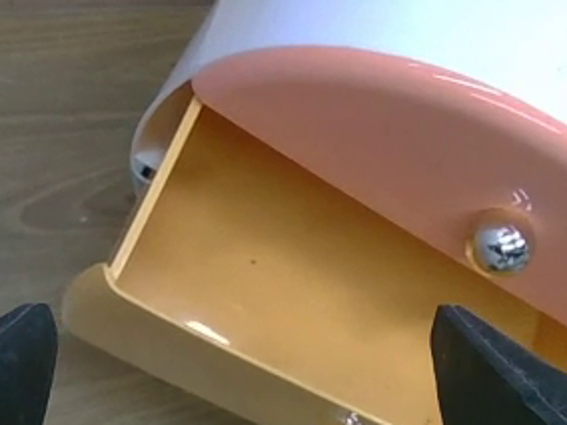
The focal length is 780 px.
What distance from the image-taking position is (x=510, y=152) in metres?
0.24

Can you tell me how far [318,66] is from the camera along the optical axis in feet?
0.78

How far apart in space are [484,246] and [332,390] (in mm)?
116

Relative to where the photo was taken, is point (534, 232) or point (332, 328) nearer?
point (534, 232)

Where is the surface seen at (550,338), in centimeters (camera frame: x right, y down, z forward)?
(12.9, 6.1, 37.7)

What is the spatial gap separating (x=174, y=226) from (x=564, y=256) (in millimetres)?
154

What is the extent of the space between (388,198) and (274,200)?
8.6cm

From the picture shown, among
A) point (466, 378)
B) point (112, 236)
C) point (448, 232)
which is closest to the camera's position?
point (466, 378)

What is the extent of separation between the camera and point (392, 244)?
1.206 ft

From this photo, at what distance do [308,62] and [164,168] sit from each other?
0.06m

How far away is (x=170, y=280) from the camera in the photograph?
0.32m

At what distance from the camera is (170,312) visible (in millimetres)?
318

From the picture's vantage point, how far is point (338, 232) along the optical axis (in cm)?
35.8

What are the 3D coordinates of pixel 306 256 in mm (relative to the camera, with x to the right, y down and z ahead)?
(10, 20, 349)

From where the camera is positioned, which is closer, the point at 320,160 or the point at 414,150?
the point at 414,150

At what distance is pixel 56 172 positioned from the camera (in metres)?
0.42

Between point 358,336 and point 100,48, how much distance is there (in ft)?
0.74

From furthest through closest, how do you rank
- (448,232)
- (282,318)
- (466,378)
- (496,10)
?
(282,318)
(448,232)
(496,10)
(466,378)

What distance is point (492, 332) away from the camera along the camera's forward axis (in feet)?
0.42

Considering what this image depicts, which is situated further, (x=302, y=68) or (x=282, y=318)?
(x=282, y=318)

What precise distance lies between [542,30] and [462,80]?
0.105 feet

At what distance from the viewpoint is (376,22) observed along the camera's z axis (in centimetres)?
23.5

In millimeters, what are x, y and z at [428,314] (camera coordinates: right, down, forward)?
(68, 48, 366)
